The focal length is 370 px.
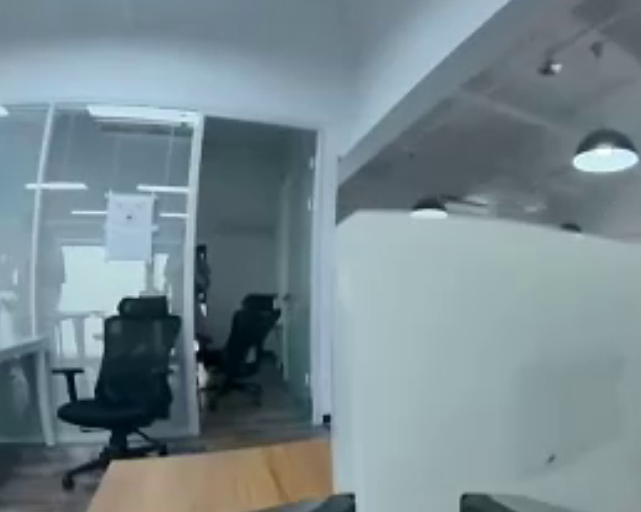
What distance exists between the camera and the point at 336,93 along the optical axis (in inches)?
116.88

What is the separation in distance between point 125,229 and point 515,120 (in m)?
4.476

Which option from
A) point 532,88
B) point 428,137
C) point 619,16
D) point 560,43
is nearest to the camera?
point 619,16

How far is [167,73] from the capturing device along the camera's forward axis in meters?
2.692

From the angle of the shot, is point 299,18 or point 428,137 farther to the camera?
point 428,137

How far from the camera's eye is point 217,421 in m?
2.904

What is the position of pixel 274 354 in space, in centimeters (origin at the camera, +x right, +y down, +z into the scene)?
(-66.9, 135.3, 520.4)

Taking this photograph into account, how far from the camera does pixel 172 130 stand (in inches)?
106.07

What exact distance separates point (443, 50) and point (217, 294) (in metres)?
4.393

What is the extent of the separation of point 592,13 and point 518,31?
213.7 cm

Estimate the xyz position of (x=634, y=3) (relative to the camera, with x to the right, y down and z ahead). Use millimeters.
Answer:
(2354, -2196, 2139)

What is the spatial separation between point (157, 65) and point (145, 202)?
101.2 centimetres

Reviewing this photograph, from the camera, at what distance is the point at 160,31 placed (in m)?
2.684

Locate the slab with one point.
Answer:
(493, 406)

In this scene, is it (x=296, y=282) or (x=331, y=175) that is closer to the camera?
(x=331, y=175)

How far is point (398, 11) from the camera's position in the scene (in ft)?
7.364

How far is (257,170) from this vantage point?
542.0cm

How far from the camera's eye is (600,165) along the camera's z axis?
2.453 meters
